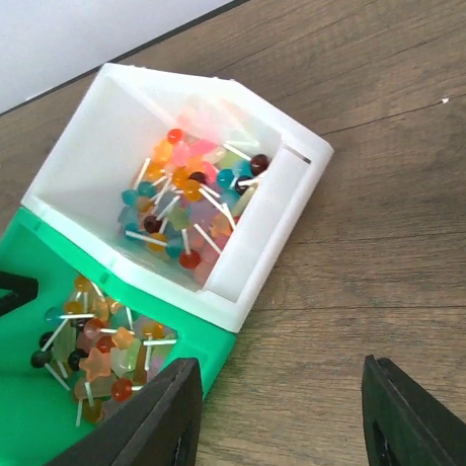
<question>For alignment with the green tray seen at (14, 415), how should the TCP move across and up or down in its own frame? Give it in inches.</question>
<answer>left 6.6 inches, down 5.3 inches</answer>
